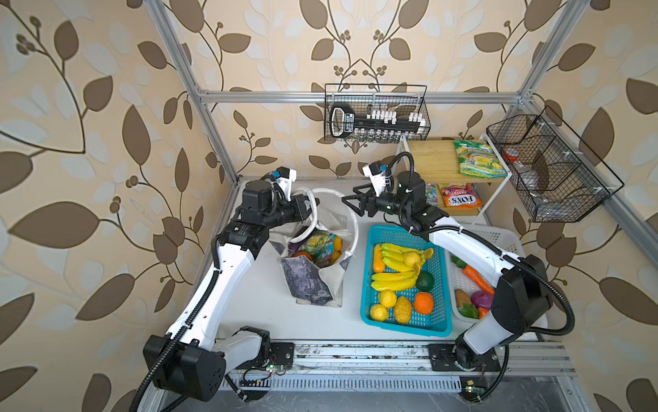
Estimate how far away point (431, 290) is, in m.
0.85
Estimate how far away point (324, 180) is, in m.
1.22
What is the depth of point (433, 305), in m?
0.81
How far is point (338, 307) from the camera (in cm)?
85.0
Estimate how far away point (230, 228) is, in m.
0.53
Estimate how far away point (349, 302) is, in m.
0.86
